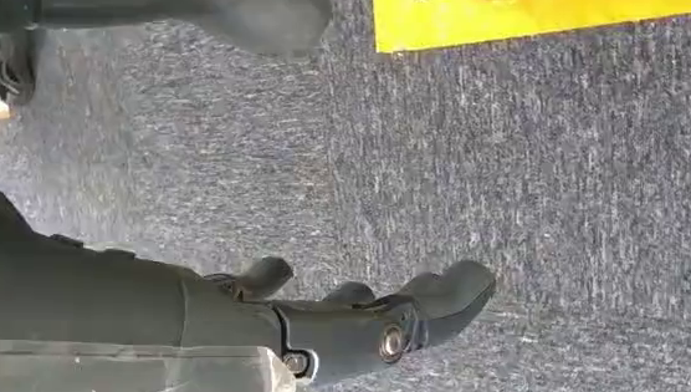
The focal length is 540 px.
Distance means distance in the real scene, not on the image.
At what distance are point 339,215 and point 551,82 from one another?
34.6 centimetres

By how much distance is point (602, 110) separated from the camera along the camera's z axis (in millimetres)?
550

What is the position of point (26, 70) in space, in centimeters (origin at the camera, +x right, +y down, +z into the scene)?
(-76.7, -30.2, 128.7)

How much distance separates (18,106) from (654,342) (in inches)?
57.25

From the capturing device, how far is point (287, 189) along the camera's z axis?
84.2 centimetres

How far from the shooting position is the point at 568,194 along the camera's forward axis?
0.586 m

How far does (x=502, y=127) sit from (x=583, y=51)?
0.115 meters

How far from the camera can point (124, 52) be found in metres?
1.041

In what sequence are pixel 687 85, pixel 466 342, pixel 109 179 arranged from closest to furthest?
pixel 687 85 < pixel 466 342 < pixel 109 179

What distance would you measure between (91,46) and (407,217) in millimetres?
797

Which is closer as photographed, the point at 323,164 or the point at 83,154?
the point at 323,164

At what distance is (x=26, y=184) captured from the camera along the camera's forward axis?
140.6cm

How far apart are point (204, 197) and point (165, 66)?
0.805 feet

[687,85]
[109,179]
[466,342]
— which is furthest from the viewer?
[109,179]

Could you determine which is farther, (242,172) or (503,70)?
(242,172)

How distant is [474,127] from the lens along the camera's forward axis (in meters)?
0.637

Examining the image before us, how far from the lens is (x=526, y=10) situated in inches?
22.80

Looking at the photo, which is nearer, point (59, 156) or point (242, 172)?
point (242, 172)

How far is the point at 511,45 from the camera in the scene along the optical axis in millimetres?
594

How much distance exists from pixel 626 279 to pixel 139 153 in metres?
0.888

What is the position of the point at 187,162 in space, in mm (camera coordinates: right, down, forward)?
(-291, -61, 987)

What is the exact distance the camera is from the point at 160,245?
3.547 ft

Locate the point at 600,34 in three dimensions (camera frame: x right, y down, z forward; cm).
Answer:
(25.5, -16.1, 53.9)
